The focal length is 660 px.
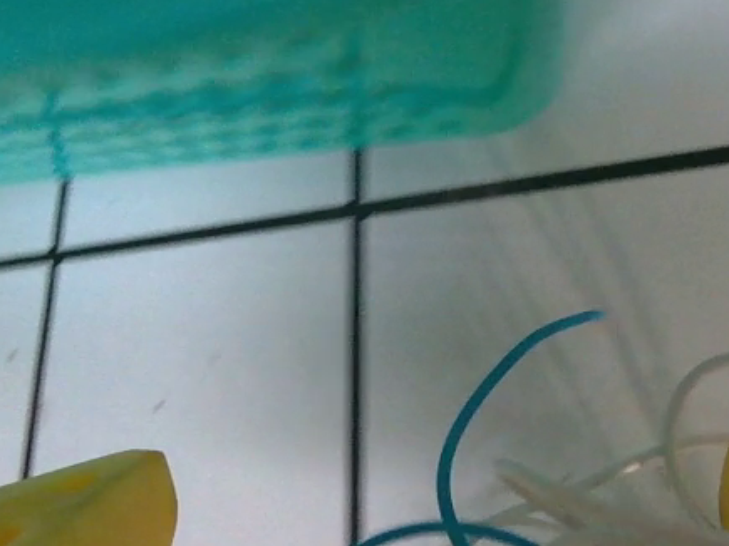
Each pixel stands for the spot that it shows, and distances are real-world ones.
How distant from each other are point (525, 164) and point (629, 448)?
0.060 metres

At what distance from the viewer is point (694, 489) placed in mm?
112

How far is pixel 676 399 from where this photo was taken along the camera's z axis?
116mm

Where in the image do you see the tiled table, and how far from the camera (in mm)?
(196,384), 168 mm

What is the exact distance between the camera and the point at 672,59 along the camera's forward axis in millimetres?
127

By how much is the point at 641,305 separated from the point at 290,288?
80 mm

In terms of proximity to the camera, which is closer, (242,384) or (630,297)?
(630,297)

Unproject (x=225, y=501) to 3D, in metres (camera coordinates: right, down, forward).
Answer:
(-0.031, 0.052, 0.157)

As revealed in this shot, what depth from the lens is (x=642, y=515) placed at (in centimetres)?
11.5

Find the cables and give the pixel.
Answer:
(614, 535)

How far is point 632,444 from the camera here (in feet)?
0.388

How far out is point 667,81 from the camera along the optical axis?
127 millimetres

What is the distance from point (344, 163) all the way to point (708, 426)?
3.81 inches

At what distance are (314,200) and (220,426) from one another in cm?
5.8

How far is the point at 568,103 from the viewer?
13.6 cm

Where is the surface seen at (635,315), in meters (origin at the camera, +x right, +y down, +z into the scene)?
(0.052, 0.008, 0.122)

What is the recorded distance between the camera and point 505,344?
0.436 ft

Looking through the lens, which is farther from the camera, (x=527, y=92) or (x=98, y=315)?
(x=98, y=315)

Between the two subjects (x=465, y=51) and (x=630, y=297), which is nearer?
(x=630, y=297)
